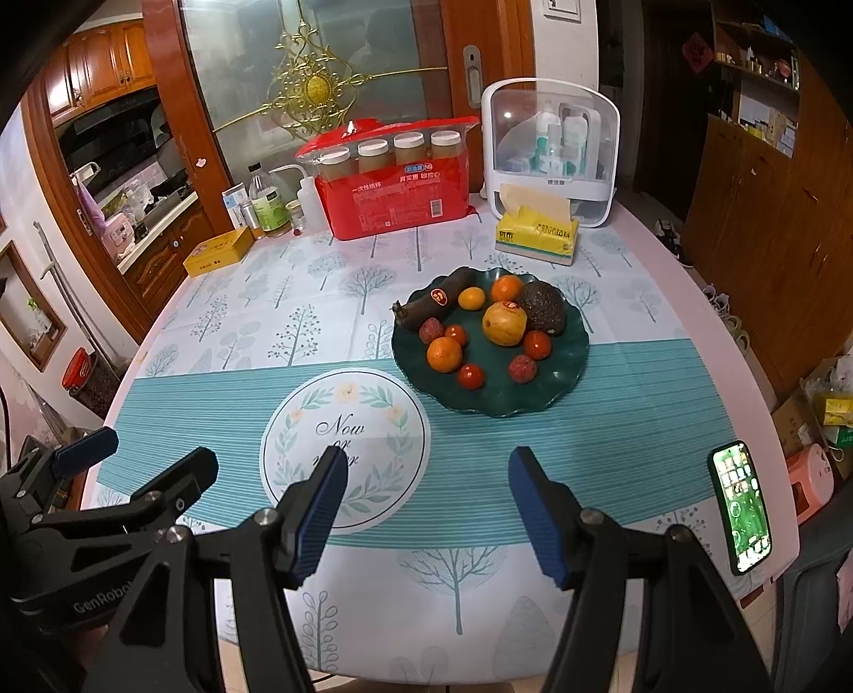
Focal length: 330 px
Question: xyz of the yellow pomegranate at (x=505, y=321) relative to the camera, in inches, axes x right, y up, z forward.
Answer: (3.4, 2.0, 13.9)

Question: With the camera at the origin and axes x right, y up, z forward, what are the coordinates of the avocado in inches?
Answer: (5.2, 3.2, 14.4)

